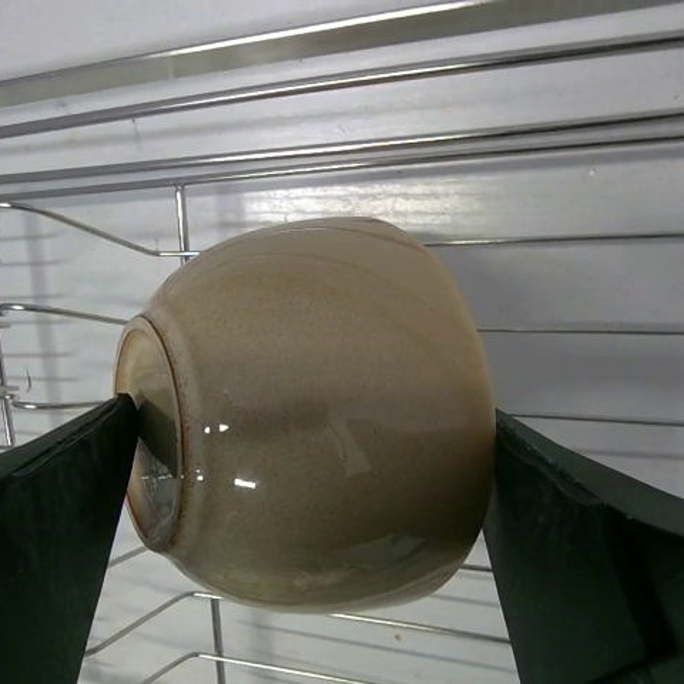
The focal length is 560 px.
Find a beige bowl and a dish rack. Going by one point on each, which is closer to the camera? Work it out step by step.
Beige bowl: pixel (302, 369), depth: about 11.6 cm
Dish rack: pixel (20, 270), depth: about 28.2 cm
Depths: 11.6 < 28.2
Closer to the camera: beige bowl
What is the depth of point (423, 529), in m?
0.12
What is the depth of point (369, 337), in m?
0.12
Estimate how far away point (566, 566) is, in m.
0.09
